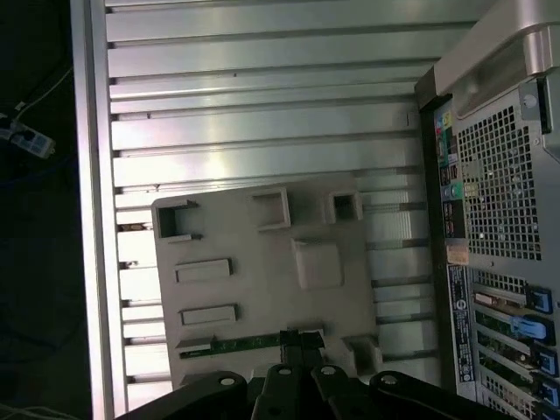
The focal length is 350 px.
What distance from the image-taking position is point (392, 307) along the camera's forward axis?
14.50 inches

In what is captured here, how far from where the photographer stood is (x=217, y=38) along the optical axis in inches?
14.76

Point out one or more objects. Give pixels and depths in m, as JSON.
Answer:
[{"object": "case", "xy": [499, 174], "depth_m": 0.265}, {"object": "grey tray", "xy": [263, 263], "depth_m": 0.359}]

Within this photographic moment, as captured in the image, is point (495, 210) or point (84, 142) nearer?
point (495, 210)

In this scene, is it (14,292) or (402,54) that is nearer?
(402,54)

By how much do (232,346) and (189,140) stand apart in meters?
0.217

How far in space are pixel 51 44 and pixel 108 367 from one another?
1.288 m

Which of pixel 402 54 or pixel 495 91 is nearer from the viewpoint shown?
pixel 495 91

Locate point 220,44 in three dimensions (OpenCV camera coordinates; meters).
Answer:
(-0.065, -0.185, 0.373)

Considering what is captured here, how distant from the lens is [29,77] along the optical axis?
118.8 cm

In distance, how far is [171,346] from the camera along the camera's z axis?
0.354 metres

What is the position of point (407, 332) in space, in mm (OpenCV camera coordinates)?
(136, 126, 368)

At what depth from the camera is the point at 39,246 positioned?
1.157 meters

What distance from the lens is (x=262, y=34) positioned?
37.6cm

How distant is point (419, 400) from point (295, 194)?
10.83 inches

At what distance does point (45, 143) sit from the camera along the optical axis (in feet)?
3.814

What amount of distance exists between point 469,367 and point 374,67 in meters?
0.330

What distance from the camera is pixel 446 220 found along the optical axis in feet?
1.143
